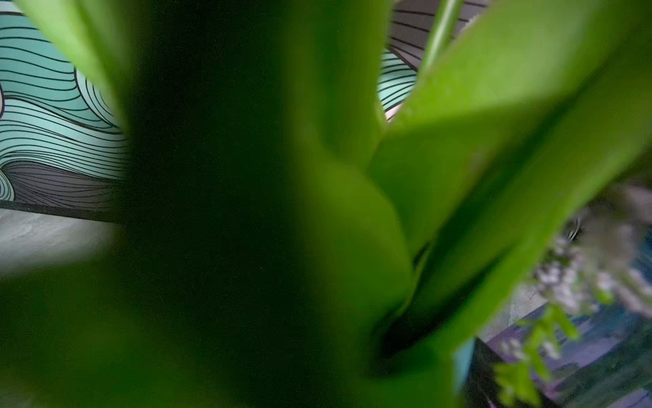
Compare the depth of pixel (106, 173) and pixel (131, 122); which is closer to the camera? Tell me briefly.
Pixel (131, 122) sits closer.

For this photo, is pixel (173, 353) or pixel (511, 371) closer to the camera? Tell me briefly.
Pixel (173, 353) sits closer.

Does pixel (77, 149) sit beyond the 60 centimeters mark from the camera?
no

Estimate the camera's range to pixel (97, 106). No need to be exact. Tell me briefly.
I'd say 35 centimeters.

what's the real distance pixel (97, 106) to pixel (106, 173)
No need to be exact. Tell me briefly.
My estimate is 11 centimeters.

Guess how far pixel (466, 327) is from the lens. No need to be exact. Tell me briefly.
Roughly 6 centimeters.

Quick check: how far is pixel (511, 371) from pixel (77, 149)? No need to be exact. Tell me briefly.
I get 60 centimeters.

